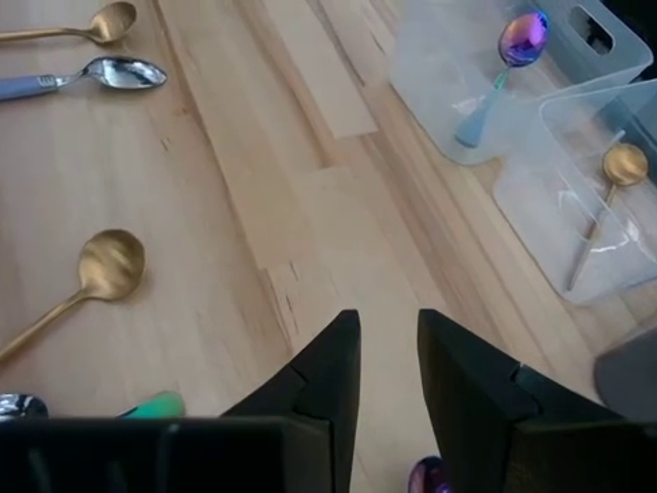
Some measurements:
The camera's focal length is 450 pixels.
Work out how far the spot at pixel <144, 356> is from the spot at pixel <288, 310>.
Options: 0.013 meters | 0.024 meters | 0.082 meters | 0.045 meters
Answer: 0.082 meters
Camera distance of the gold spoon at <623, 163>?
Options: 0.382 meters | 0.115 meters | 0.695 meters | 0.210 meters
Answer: 0.382 meters
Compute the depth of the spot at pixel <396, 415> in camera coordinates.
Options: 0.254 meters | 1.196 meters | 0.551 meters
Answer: 0.254 meters
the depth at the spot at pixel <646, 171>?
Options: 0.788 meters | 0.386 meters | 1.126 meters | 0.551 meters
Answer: 0.386 meters
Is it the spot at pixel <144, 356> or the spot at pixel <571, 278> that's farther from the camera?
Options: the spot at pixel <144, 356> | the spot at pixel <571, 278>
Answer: the spot at pixel <571, 278>
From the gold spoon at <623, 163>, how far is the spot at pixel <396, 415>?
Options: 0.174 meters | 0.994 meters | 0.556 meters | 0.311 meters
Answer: 0.311 meters
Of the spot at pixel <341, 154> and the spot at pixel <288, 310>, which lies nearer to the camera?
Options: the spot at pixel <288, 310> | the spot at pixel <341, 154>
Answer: the spot at pixel <288, 310>
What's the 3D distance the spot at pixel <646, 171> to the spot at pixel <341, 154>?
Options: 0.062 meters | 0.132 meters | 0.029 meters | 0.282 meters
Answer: 0.282 meters
